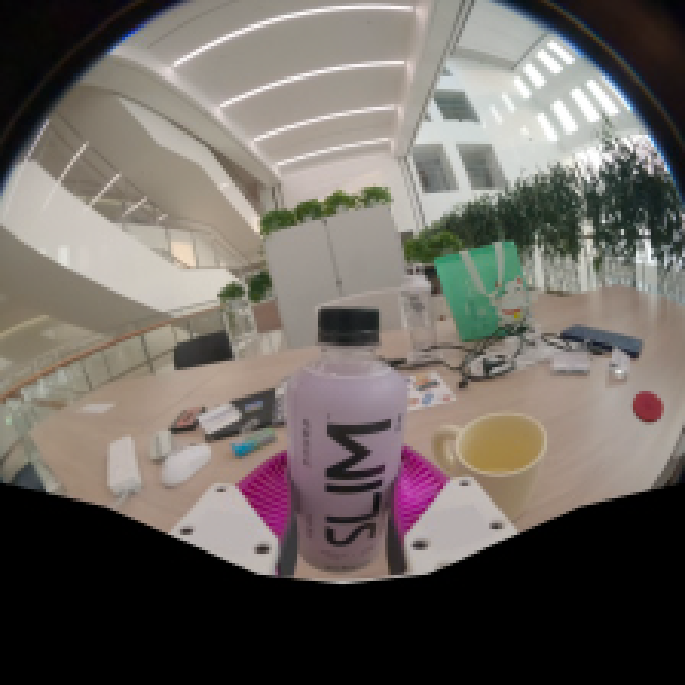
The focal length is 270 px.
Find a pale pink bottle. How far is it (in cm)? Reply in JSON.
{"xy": [347, 411], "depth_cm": 9.4}
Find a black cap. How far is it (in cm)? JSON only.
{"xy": [337, 325], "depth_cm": 10.2}
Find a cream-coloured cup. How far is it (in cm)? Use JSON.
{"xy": [506, 454], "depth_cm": 22.5}
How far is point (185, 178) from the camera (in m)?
3.62
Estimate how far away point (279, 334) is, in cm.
324.0
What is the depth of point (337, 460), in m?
0.10
